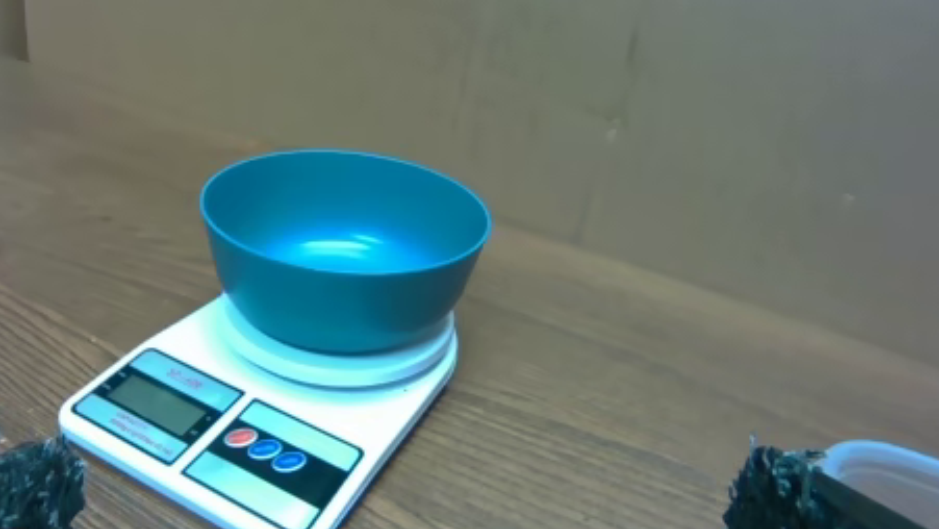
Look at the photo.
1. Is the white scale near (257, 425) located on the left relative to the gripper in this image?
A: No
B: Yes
B
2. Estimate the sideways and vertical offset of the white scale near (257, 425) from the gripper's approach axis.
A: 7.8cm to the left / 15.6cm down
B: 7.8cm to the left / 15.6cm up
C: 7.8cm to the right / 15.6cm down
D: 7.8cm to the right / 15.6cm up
A
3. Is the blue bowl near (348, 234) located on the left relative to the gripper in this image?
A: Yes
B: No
A
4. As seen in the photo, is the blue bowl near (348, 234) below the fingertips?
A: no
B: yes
A
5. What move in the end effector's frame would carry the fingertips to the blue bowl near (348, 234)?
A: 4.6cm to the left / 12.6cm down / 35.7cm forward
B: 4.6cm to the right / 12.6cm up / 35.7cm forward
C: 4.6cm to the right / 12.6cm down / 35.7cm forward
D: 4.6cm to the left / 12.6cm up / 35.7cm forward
A
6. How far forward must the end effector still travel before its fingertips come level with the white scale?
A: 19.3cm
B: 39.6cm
A
